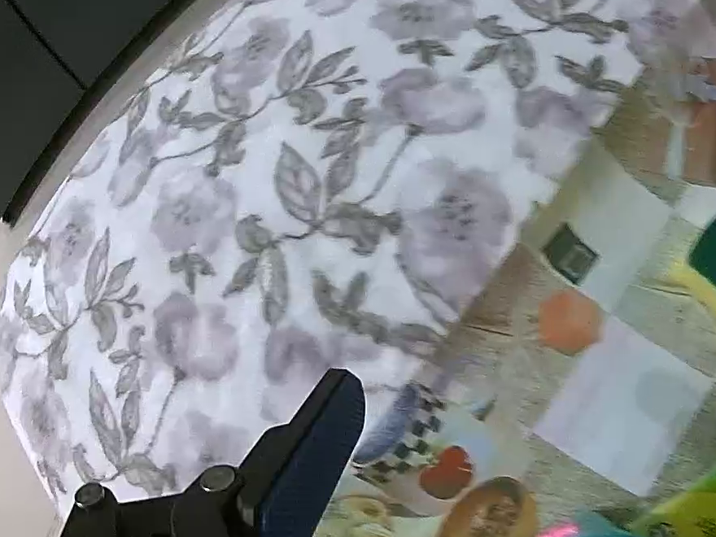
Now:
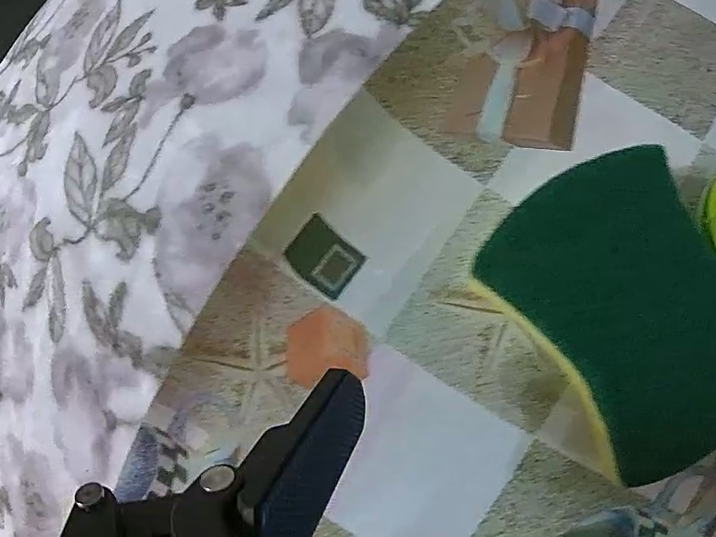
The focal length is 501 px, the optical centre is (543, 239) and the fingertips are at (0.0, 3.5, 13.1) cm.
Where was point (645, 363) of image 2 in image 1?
out of view
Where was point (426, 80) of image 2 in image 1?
[631, 133]
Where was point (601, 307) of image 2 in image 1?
out of view
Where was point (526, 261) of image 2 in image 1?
out of view
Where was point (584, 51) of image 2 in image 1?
out of view
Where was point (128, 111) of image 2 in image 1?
[347, 131]
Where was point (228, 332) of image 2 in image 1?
[496, 305]
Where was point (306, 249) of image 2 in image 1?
[557, 247]
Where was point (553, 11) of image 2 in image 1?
[703, 87]
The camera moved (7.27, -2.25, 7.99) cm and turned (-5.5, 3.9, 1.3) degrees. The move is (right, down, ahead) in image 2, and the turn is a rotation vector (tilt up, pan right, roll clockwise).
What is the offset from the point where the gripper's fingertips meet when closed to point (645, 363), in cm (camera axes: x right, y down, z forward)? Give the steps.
Match in image 1: out of view, so can't triangulate
Estimated depth ≈ 14.5 cm
Right of the camera ≈ 3.1 cm
Down from the camera ≈ 3.7 cm
From the fingertips = (right, down, depth) - fingertips = (3.1, 3.7, 14.5) - (0.0, 3.5, 13.1) = (3.1, 0.2, 1.4) cm
Would closing now pinch that exact spot? maybe
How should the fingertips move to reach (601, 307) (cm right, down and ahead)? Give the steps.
Match in image 1: out of view, so can't triangulate
Estimated depth ≈ 14.9 cm
Right of the camera = (x - centre x) · depth / focal length = (601 - 543) · 14.9 / 501 = 1.7 cm
Down from the camera = (y - centre y) · depth / focal length = (307 - 239) · 14.9 / 501 = 2.0 cm
From the fingertips = (right, down, depth) - fingertips = (1.7, 2.0, 14.9) - (0.0, 3.5, 13.1) = (1.7, -1.5, 1.8) cm
Would closing now pinch that exact spot? no
